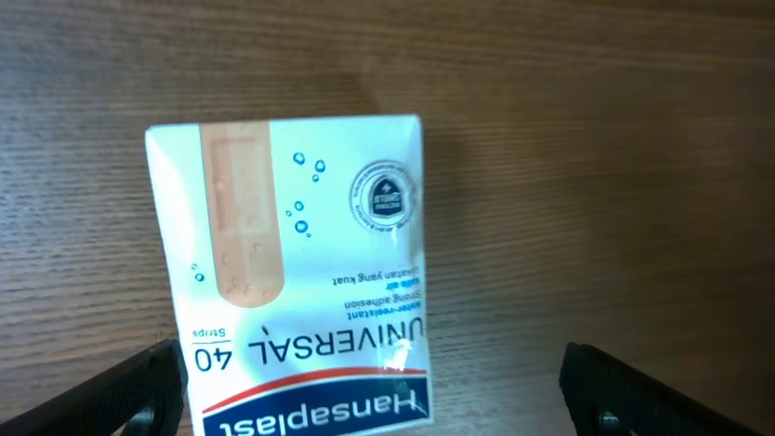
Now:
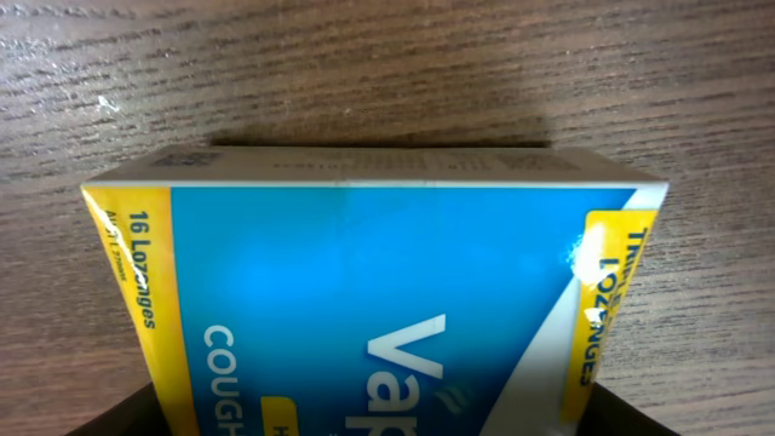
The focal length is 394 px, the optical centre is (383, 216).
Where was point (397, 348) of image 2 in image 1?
out of view
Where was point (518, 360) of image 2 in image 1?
moved
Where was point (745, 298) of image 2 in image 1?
out of view
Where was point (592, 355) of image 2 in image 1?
moved
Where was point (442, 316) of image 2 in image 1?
out of view
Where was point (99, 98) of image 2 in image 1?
out of view
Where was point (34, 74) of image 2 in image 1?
out of view
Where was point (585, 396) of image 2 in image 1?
on the gripper
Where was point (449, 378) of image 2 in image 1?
out of view
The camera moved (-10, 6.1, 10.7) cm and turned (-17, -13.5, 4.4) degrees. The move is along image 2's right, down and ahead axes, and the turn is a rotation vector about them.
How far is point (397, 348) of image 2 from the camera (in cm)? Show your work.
Same point in image 1: out of view, so can't triangulate
Estimated depth ≈ 6.2 cm
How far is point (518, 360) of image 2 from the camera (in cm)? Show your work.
Same point in image 1: it moved, so can't triangulate
Estimated depth ≈ 6.3 cm
